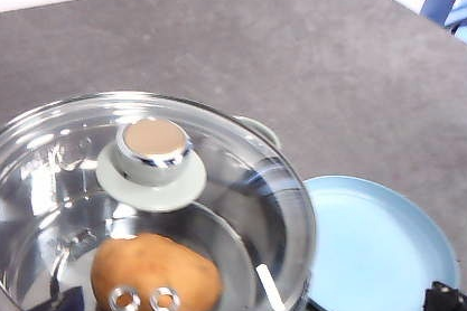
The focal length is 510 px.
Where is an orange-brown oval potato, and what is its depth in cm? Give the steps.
Pixel: (148, 262)
Opposite edges: (94, 258), (212, 306)
Apparent size = √((212 - 94)² + (306 - 258)²) = 127 px
Actual size ≈ 9.1 cm
Depth = focal length · actual size / apparent size = 510 · 9.1 / 127 = 36.5 cm
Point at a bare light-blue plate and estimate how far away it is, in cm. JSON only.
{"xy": [381, 251], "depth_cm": 55.3}
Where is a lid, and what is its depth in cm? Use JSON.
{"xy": [16, 206], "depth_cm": 37.4}
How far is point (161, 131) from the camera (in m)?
0.33
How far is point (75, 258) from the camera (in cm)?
43.9
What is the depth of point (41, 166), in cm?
39.0
